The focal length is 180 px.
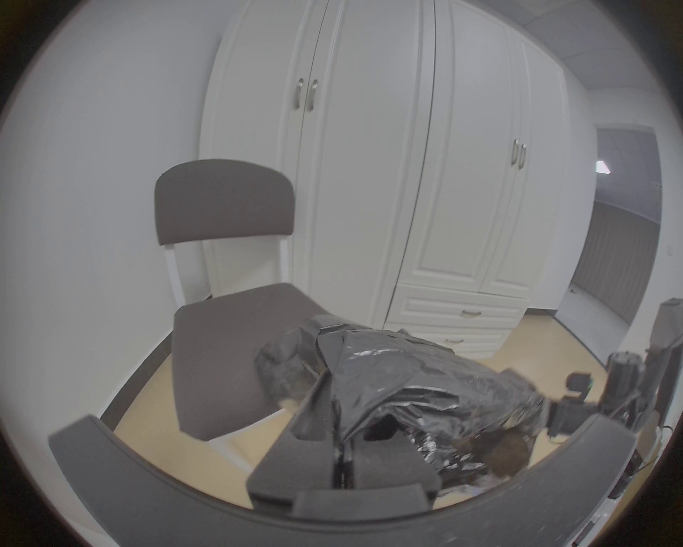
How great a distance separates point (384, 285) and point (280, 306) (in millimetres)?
399

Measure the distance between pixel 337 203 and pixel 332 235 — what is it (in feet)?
0.364

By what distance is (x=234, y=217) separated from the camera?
1.422 ft

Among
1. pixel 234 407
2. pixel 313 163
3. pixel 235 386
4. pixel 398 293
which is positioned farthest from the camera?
pixel 398 293

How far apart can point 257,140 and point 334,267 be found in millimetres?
521

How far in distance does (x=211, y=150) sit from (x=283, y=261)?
19.66 inches

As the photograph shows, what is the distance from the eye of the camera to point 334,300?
0.736 meters

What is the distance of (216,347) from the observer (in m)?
0.310

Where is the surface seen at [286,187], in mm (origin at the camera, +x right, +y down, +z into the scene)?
(-165, -261, 511)

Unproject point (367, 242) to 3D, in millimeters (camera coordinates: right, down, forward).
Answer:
(91, -112, 633)

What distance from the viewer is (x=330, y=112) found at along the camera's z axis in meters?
0.459

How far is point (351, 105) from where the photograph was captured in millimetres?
447

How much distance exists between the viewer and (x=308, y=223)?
61.2 centimetres

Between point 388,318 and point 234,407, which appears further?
point 388,318

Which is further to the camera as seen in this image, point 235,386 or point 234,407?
point 235,386

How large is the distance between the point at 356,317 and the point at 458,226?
53.6 centimetres

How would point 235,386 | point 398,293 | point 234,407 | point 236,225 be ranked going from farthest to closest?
point 398,293, point 236,225, point 235,386, point 234,407

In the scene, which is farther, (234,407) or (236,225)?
(236,225)

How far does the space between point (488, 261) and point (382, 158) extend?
59.3 cm

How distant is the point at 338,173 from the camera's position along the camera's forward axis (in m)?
0.542

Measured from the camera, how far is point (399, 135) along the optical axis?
48.1 cm

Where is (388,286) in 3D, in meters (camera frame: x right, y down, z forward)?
(0.181, 0.047, 0.702)

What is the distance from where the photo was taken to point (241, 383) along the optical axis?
255 millimetres
